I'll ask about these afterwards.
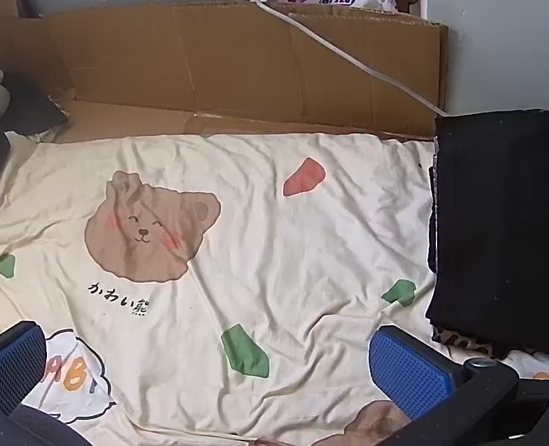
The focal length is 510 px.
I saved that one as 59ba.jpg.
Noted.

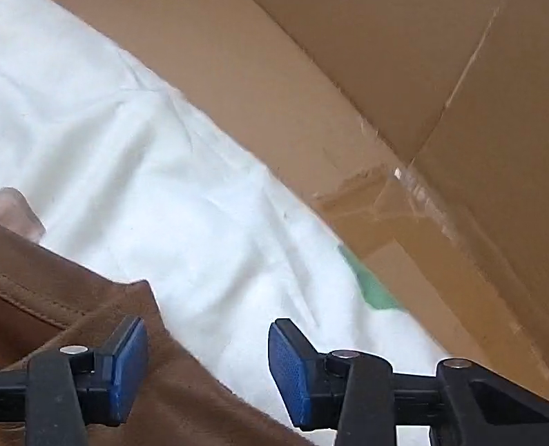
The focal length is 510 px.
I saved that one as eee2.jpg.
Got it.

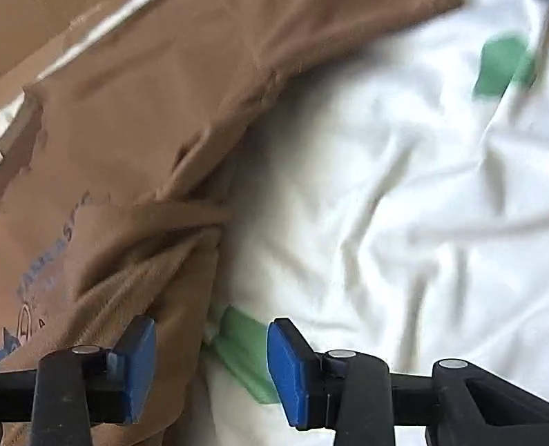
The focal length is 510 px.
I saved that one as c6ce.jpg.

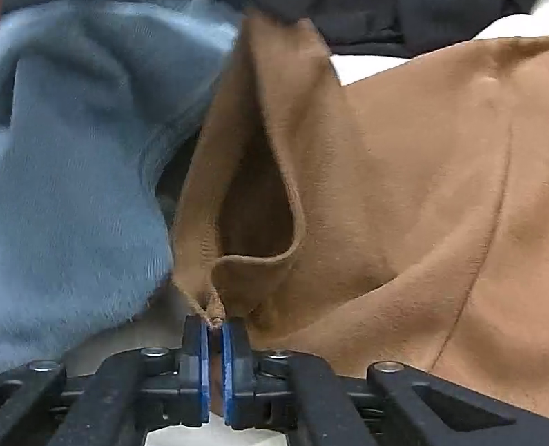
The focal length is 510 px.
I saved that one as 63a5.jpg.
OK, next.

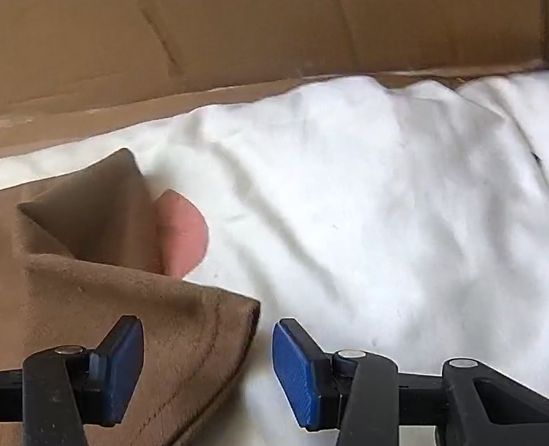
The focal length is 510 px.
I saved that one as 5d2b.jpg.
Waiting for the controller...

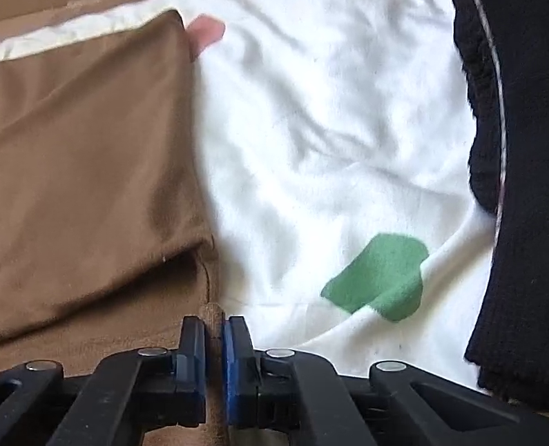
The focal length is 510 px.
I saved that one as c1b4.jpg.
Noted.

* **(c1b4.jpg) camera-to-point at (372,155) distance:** 24.4 cm
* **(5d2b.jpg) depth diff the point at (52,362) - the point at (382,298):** -9.2 cm
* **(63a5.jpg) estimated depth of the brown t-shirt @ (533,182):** 21.8 cm
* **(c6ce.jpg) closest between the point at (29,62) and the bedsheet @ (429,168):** the bedsheet @ (429,168)
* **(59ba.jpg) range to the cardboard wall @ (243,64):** 82.8 cm
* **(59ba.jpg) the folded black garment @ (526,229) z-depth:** 55.7 cm
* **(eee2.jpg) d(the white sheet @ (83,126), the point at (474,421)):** 22.2 cm
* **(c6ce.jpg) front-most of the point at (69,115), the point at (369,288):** the point at (369,288)
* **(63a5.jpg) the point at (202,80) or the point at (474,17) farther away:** the point at (474,17)
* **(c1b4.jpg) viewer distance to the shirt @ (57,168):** 29.2 cm
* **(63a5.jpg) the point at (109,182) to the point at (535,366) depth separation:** 4.7 cm
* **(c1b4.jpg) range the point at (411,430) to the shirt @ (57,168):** 27.5 cm
